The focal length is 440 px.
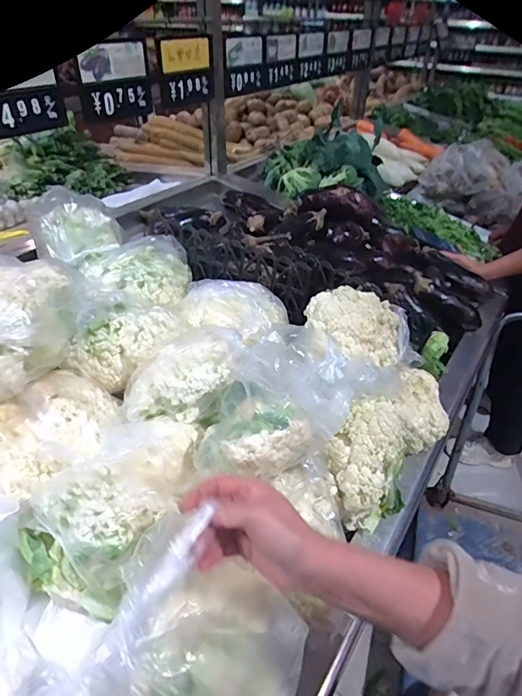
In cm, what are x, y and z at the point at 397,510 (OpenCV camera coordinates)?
(19.4, 23.1, 63.2)

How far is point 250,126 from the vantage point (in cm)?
190.3

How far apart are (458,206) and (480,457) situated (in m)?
0.955

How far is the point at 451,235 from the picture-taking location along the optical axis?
4.489 feet

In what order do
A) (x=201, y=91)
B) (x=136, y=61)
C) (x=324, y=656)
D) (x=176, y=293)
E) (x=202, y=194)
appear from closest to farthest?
(x=324, y=656), (x=176, y=293), (x=136, y=61), (x=201, y=91), (x=202, y=194)

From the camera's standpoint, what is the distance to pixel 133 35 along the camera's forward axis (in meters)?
1.085

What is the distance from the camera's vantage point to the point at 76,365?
2.294ft

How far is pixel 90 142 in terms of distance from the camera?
1561 mm

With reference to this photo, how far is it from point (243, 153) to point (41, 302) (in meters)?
1.285

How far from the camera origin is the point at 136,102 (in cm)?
110.7

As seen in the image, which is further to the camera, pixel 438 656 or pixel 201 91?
pixel 201 91

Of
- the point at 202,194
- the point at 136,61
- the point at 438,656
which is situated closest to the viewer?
the point at 438,656

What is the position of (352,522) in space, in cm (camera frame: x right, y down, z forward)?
(12.8, 24.3, 62.2)

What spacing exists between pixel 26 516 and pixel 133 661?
0.803ft

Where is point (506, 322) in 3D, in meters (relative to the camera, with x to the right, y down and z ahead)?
(0.680, -0.071, 1.230)

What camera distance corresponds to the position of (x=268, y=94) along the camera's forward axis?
211.9 centimetres

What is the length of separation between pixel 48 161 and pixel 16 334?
112.2 cm

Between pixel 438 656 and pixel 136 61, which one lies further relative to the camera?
pixel 136 61

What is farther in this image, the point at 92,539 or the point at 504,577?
the point at 92,539

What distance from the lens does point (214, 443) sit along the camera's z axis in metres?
0.543

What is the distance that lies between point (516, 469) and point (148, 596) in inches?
69.87

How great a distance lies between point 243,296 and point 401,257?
55.9cm

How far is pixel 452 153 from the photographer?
1684 mm
